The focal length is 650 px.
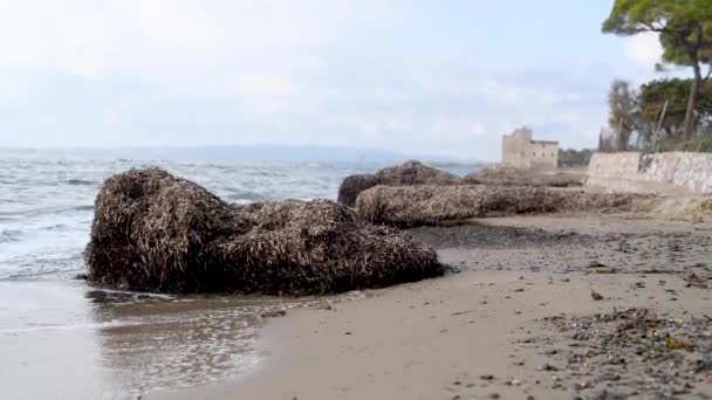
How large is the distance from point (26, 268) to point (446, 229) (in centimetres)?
776

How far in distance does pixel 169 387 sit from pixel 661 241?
829cm

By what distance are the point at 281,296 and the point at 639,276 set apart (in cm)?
382

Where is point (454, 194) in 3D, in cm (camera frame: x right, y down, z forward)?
(241, -13, 1588)

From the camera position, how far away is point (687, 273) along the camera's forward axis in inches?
273

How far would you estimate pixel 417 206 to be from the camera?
15.2 meters

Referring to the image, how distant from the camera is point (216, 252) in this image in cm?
778

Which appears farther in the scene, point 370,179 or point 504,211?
point 370,179

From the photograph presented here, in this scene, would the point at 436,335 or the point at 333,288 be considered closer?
the point at 436,335

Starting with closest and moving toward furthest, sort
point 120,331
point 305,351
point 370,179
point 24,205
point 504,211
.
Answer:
point 305,351 < point 120,331 < point 504,211 < point 24,205 < point 370,179

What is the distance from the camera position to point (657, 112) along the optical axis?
3428 cm

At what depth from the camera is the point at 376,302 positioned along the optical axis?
21.2ft

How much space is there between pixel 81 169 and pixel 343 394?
4676 cm

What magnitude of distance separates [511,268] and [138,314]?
14.2 ft

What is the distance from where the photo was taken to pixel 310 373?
420cm

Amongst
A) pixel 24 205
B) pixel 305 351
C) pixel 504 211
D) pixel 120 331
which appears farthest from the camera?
pixel 24 205

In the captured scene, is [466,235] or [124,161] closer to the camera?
[466,235]

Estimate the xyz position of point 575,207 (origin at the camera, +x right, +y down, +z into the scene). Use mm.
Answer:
(5376, 186, 15969)

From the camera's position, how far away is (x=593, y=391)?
133 inches

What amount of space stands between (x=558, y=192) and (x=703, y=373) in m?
13.8

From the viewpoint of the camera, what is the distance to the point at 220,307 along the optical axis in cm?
682

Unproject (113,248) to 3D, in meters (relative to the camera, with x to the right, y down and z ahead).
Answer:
(-3.10, 0.62, 8.33)

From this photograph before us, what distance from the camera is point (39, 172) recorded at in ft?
122
